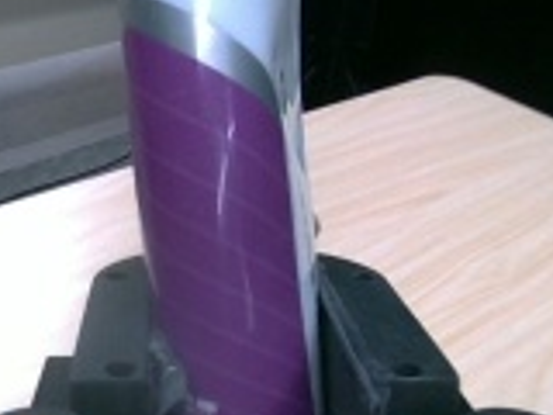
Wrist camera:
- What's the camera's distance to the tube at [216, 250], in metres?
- 0.084 metres.
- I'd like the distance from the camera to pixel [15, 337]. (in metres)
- 0.300 metres.
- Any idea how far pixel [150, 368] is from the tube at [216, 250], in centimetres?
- 1.5 centimetres.
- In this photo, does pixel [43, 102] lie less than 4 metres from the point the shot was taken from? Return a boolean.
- True
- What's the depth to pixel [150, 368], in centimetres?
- 7.9 centimetres.
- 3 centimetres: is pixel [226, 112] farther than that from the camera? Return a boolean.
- True
